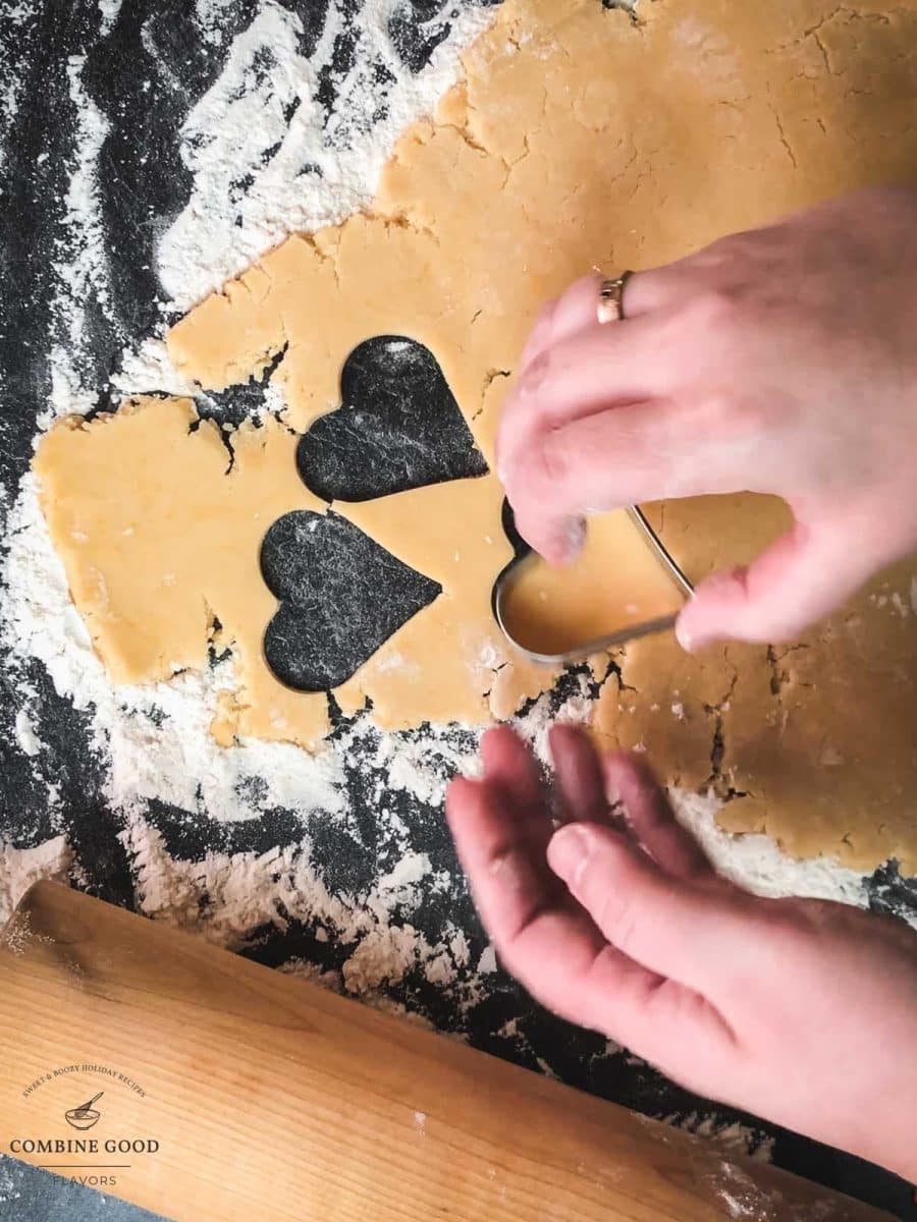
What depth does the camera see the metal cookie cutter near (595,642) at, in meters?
0.407 m from the camera.
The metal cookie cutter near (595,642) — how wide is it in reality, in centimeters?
Something like 6.0 cm.
